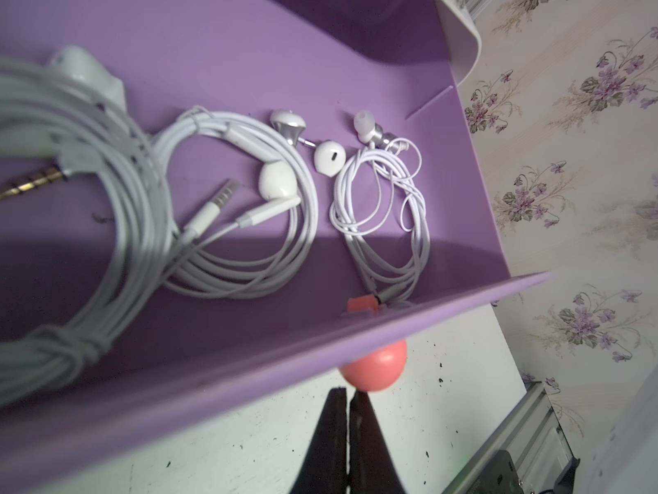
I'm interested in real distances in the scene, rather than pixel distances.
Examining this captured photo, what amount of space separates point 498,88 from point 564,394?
23.26 inches

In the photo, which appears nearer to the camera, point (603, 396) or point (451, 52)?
point (451, 52)

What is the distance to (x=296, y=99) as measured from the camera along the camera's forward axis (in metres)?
0.12

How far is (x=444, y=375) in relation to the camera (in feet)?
1.20

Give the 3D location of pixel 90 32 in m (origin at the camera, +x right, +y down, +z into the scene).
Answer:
(-0.068, -0.057, 0.084)

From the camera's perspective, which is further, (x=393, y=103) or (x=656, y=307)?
(x=656, y=307)

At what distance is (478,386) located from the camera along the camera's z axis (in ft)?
1.30

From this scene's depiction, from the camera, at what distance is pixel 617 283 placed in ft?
1.42

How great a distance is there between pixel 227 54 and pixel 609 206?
0.61 metres

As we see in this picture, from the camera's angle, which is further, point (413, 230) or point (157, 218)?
point (413, 230)

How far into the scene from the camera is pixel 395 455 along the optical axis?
280 millimetres

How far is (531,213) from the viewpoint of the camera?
525 mm

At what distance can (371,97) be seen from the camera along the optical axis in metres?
0.15

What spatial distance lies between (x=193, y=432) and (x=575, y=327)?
61.4 cm

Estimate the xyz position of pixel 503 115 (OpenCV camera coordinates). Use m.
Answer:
(0.374, -0.262, 0.558)

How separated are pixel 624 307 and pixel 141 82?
0.66 m

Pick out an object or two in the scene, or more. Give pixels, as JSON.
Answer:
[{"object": "drawer knob", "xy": [374, 367]}]

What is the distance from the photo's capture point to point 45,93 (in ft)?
0.23
